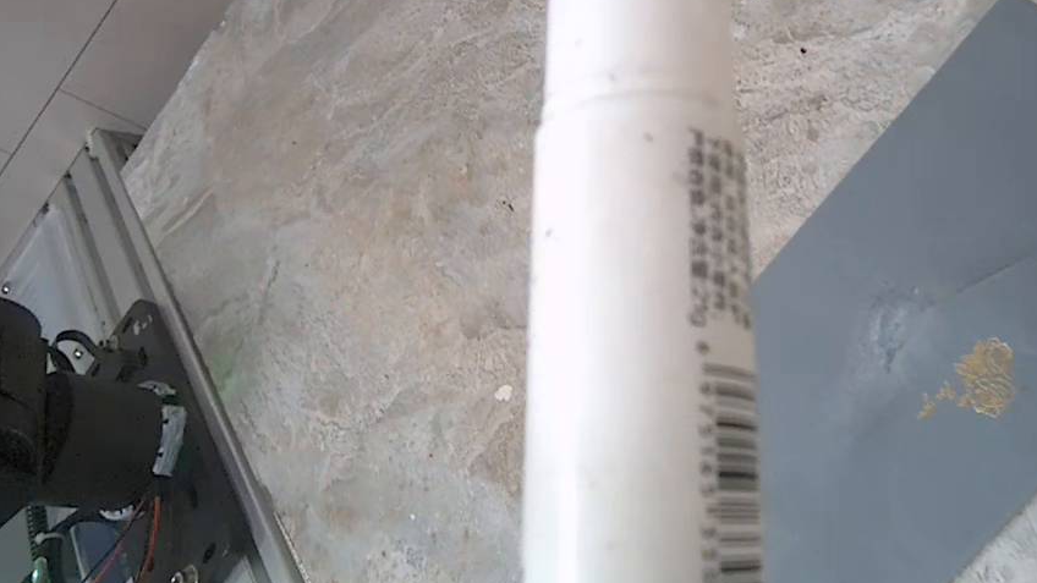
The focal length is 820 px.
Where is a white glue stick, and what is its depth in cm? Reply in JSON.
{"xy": [641, 285], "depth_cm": 8.2}
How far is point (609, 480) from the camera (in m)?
0.08
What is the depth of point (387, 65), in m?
0.49
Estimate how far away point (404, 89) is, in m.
0.47
